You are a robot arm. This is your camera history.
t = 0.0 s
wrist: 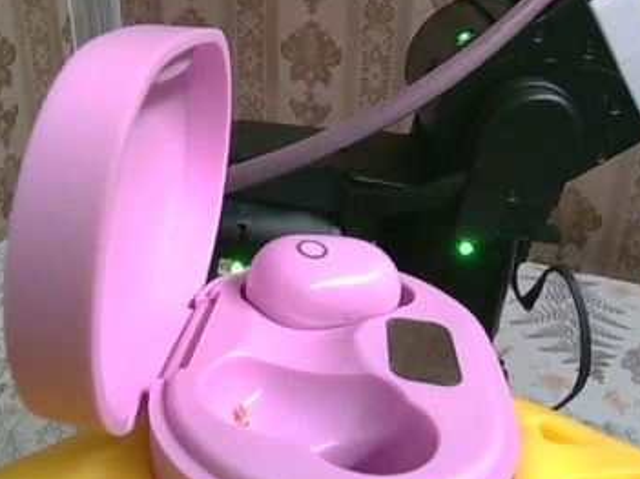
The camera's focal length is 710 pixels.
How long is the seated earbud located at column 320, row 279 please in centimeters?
2.0 cm
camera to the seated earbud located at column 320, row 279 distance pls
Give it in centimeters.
9.0 cm
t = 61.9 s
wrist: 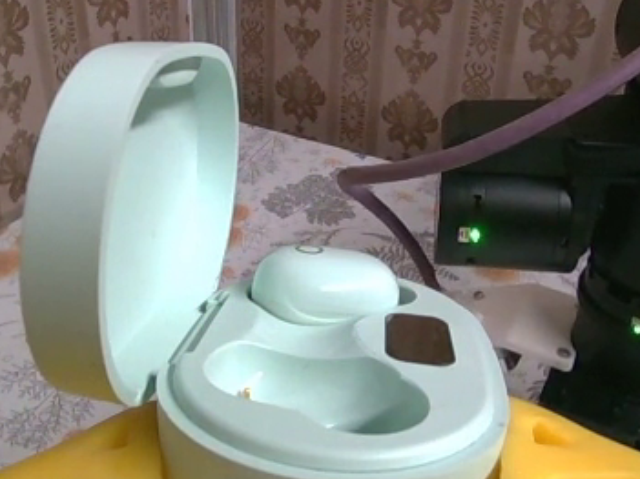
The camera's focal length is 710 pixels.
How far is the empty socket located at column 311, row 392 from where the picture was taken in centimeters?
8.3 cm
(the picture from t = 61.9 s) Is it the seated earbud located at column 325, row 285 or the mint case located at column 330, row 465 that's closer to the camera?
the mint case
